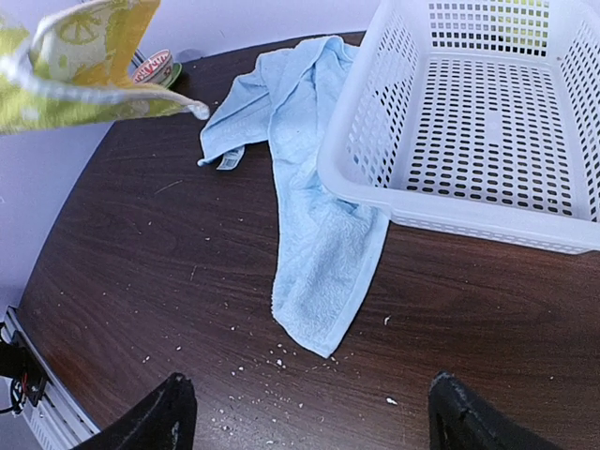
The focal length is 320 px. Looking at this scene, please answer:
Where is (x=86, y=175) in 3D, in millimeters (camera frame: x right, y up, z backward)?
(-488, 106, -592)

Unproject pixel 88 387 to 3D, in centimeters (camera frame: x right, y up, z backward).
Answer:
(-29.4, -22.4, -32.3)

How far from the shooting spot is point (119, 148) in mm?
578

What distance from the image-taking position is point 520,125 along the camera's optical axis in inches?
11.12

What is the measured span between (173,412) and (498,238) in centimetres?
26.5

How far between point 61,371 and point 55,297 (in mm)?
146

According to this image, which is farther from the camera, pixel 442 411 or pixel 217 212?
pixel 217 212

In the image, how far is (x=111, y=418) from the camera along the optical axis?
0.289 metres

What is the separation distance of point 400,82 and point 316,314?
0.846 ft

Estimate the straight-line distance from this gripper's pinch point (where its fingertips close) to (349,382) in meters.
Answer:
0.169

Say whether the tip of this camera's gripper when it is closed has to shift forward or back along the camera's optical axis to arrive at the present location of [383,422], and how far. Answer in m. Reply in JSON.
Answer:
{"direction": "forward", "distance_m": 0.120}

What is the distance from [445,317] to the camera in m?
0.236

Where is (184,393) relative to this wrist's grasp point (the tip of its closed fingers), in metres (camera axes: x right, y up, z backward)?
(-0.041, -0.002, 0.002)

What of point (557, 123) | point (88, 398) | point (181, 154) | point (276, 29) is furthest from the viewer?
point (276, 29)

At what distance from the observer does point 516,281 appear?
0.739 ft

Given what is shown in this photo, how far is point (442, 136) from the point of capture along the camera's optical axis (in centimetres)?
31.1

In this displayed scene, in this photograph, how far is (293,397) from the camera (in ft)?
0.807

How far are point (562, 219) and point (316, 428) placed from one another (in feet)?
0.778

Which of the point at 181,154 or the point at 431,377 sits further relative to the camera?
the point at 181,154

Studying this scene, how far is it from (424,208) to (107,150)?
68.5cm

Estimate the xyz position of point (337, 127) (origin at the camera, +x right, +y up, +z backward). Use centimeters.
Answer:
(2.5, 7.2, -23.2)

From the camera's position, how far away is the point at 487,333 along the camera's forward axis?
0.709ft

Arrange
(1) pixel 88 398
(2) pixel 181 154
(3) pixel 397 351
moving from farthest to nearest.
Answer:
1. (2) pixel 181 154
2. (1) pixel 88 398
3. (3) pixel 397 351

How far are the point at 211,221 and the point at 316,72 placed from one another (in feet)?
0.801

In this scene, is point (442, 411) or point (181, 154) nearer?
point (442, 411)

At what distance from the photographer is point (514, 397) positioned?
0.183 metres

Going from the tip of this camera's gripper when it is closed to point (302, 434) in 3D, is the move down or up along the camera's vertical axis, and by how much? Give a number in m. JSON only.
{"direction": "down", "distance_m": 0.124}
